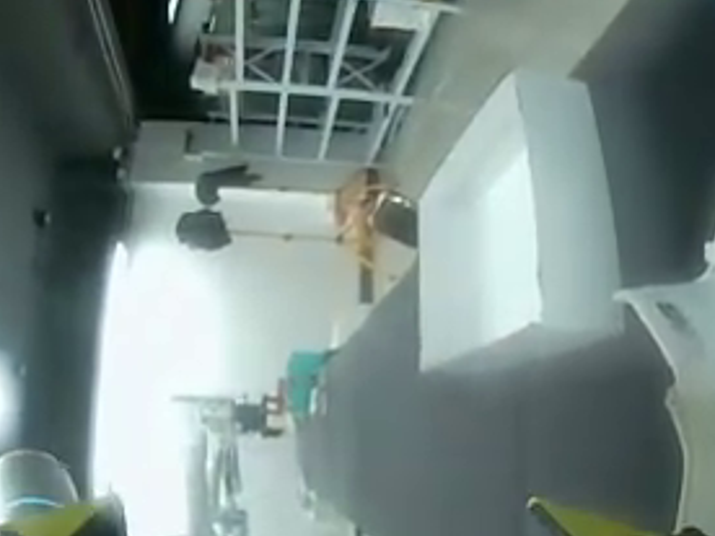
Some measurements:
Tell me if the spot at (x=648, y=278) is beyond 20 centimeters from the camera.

yes

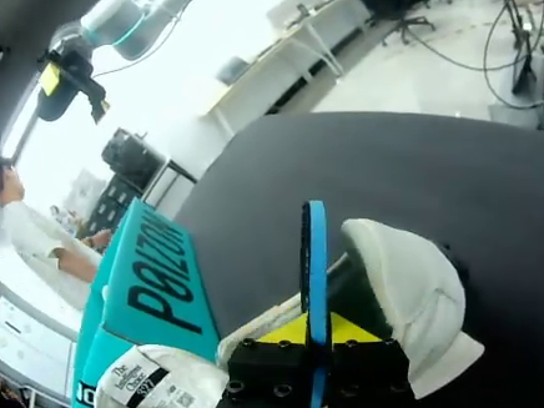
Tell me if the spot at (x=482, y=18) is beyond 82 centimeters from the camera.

yes

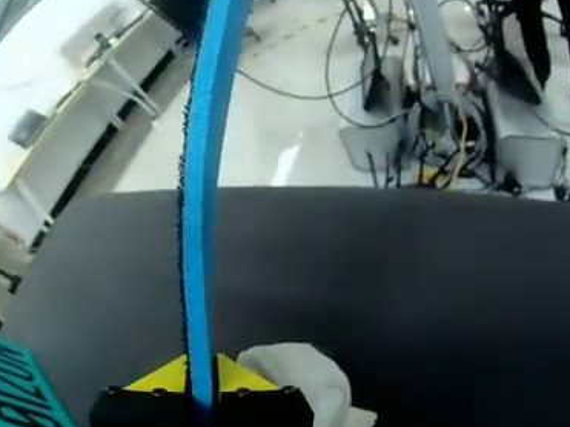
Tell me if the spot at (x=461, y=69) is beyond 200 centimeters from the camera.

no

